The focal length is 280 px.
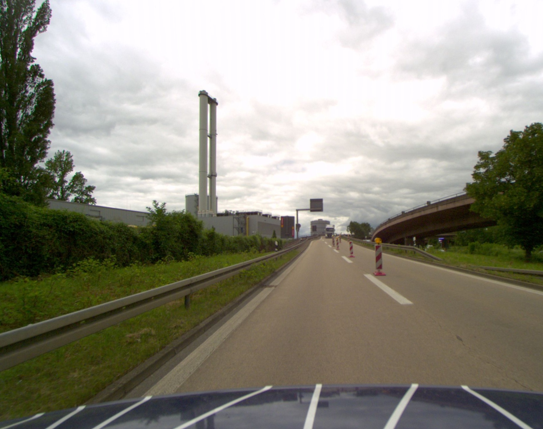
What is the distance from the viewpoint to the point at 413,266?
44.7 feet

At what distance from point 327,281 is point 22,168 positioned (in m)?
41.1

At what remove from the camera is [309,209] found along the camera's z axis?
59829 millimetres

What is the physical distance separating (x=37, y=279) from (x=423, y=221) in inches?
1761

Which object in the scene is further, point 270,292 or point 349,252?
point 349,252

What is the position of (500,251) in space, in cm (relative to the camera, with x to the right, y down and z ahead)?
(1622, 250, 1737)

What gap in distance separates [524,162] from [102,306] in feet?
58.2

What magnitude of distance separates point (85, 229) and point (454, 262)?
53.7ft

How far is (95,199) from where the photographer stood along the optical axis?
8292 centimetres

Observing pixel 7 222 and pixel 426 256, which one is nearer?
pixel 7 222

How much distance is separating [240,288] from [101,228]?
799 cm

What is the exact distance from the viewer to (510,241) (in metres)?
13.3

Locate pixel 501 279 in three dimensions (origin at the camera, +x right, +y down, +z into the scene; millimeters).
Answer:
(7735, 2124, 8154)

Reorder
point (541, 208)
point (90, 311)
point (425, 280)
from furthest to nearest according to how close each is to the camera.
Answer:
point (541, 208), point (425, 280), point (90, 311)

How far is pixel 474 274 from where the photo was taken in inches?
380

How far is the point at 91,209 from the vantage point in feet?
202

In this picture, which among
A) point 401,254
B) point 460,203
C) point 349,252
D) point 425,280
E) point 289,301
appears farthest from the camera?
point 460,203

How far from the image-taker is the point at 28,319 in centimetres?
497

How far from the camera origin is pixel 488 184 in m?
14.7

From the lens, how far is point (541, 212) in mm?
12152

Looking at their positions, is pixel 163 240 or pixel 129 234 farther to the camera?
pixel 163 240

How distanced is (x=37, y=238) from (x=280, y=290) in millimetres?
8030

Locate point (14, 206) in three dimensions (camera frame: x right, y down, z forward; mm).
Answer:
(-7476, -136, 10063)
